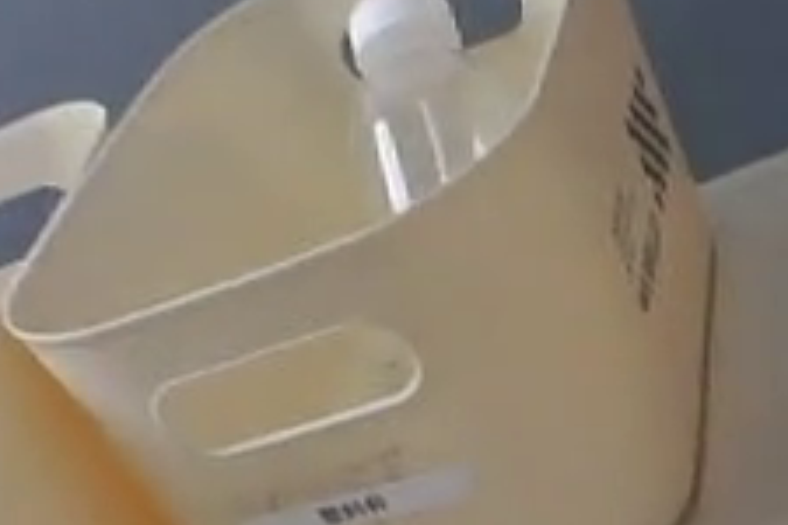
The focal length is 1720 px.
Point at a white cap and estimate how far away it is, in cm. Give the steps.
Pixel: (401, 22)
Endpoints: (348, 37), (455, 16)
Apparent size = sqrt((455 - 348)^2 + (37 - 16)^2) = 109 px
Real size: about 4.1 cm
Depth = focal length * real size / apparent size = 1720 * 4.1 / 109 = 64.7 cm
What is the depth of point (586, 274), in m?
0.480
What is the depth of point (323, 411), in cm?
49.2
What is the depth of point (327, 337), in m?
0.486
